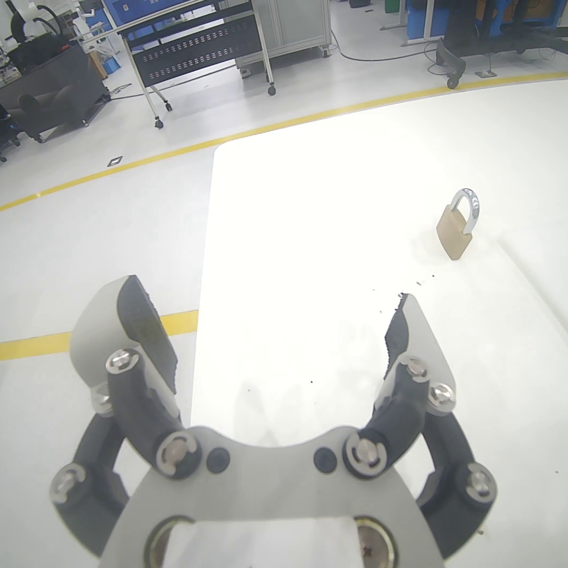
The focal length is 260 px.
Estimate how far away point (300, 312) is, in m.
0.249
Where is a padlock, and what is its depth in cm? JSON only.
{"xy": [456, 232], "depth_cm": 23.5}
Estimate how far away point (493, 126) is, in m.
0.346
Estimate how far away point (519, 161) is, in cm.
30.2
